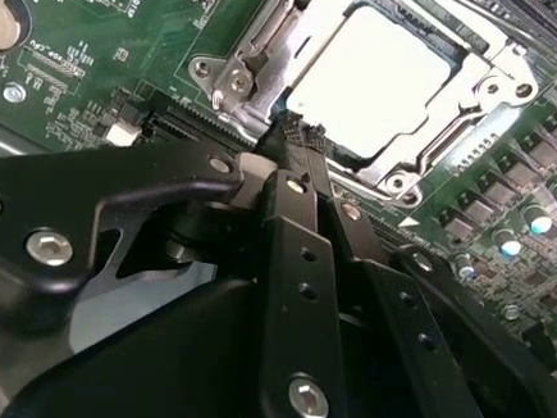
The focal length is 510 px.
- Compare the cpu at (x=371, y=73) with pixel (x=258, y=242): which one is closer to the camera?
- Pixel (x=258, y=242).
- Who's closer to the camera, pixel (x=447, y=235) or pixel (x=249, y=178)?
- Pixel (x=249, y=178).
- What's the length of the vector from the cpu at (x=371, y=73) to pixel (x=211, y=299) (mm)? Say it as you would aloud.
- One hundred six millimetres.
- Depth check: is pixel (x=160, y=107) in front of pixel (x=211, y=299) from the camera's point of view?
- Nope.
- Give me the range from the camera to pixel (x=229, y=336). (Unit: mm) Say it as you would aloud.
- Seventy-six millimetres.
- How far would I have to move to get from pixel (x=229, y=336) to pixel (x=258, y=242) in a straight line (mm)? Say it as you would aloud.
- Twenty-six millimetres.
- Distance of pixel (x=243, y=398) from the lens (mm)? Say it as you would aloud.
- Sixty-six millimetres.
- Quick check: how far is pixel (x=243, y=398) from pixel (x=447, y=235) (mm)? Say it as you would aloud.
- One hundred sixty-five millimetres.
